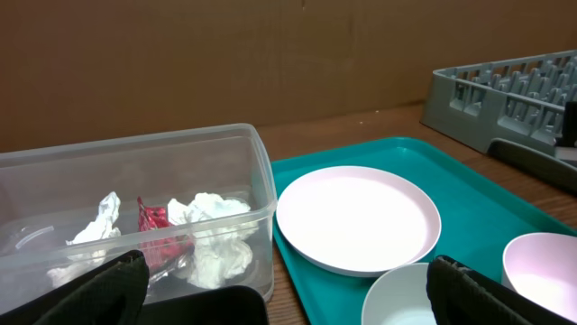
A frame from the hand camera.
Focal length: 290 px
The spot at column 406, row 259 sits 11.6 in from the camera.
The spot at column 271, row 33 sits 21.2 in from the camera.
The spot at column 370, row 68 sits 24.6 in from the camera.
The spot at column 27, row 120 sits 20.2 in from the camera.
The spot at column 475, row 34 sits 25.9 in from the camera.
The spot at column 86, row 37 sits 18.6 in from the camera.
